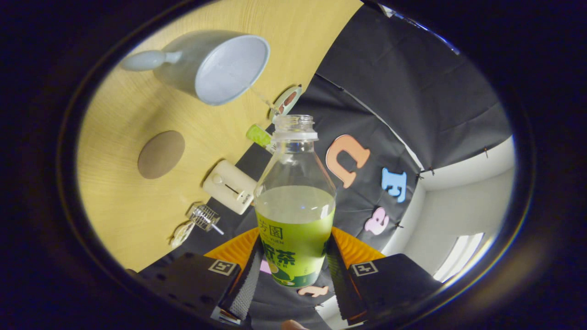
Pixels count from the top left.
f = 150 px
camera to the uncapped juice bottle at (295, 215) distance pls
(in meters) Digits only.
0.085
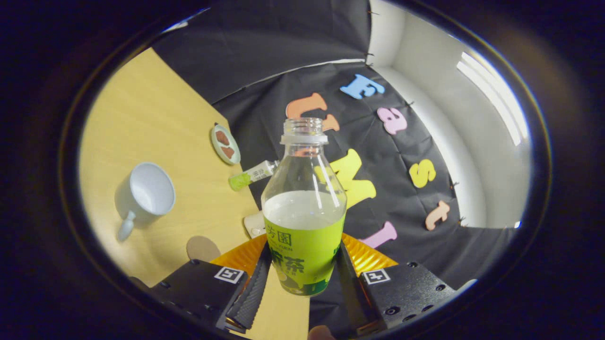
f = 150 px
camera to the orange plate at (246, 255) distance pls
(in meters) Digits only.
0.091
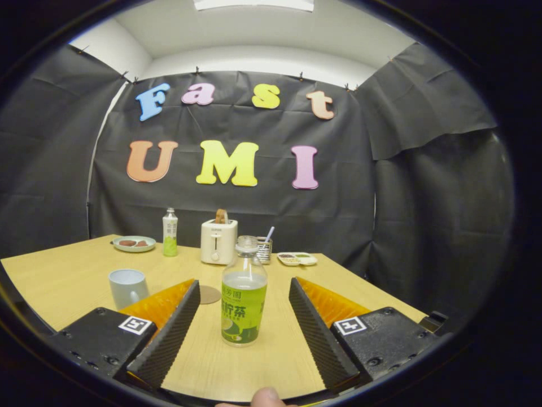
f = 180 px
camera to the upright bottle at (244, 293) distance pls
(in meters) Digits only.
0.181
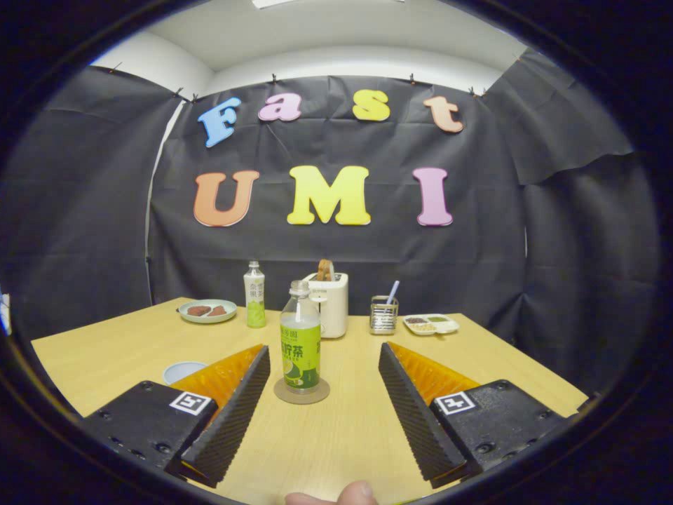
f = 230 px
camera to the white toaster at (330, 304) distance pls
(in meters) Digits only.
0.568
